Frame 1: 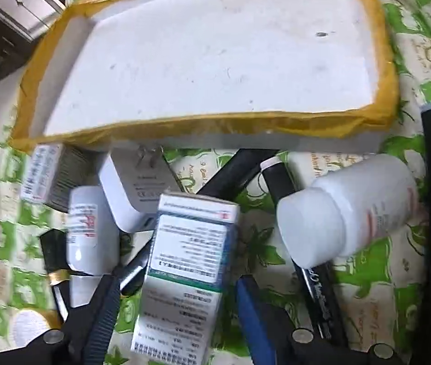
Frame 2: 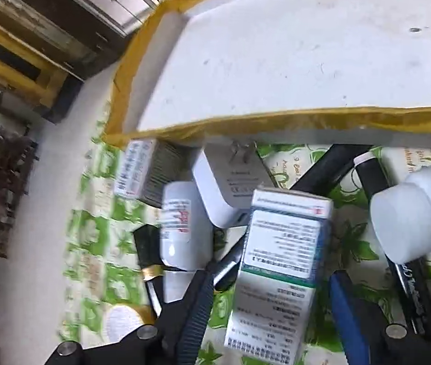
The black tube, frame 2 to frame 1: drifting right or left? left
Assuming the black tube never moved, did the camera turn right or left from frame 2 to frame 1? right
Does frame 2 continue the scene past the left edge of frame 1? yes
